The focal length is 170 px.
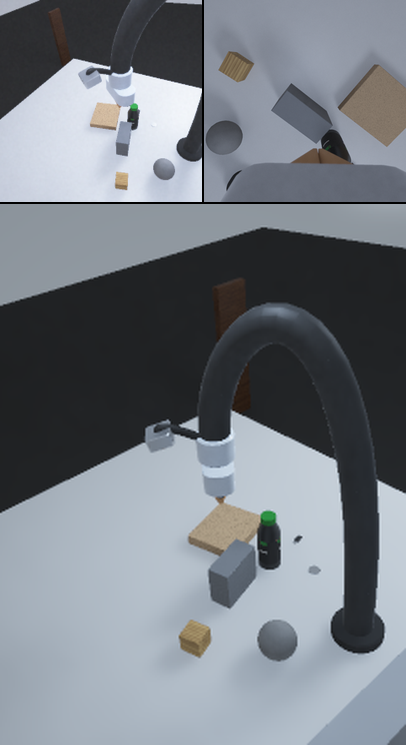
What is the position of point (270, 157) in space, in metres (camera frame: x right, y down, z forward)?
(-0.079, 0.128, 0.384)

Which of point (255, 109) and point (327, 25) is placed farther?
point (255, 109)

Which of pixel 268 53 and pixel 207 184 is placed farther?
pixel 207 184

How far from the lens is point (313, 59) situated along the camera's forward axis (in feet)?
1.09

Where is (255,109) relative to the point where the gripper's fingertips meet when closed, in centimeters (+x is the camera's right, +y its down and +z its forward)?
(-11.7, -2.9, 20.2)

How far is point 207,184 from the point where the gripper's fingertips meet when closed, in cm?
37.9

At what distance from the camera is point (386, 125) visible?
341mm

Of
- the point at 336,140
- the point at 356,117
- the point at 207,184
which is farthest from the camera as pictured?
the point at 207,184

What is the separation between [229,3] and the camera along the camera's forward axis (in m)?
0.31

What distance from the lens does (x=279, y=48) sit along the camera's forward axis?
1.073 ft

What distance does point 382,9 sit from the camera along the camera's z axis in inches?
12.24

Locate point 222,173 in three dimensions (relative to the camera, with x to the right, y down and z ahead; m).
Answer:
(-0.194, 0.170, 0.394)

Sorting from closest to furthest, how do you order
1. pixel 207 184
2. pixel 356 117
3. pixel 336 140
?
pixel 336 140
pixel 356 117
pixel 207 184

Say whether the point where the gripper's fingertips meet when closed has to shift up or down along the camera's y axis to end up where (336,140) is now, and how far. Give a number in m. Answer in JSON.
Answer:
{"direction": "down", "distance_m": 0.028}

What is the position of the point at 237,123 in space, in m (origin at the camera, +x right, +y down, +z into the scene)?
(-0.147, 0.048, 0.364)

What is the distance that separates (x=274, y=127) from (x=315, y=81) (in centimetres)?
13.3

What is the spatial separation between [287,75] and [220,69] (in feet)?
0.41

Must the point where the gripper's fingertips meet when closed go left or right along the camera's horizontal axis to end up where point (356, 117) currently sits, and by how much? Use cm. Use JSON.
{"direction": "right", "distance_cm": 9.1}

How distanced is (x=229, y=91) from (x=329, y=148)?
0.23 m

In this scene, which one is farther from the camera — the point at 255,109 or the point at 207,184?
the point at 207,184

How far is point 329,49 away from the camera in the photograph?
0.33 meters

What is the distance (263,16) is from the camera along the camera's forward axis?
313 mm

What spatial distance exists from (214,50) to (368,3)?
0.30 m

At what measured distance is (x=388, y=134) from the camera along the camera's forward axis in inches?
13.61

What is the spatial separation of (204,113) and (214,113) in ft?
0.07

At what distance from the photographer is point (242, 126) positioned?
1.201 ft

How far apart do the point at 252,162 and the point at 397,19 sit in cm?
42.4
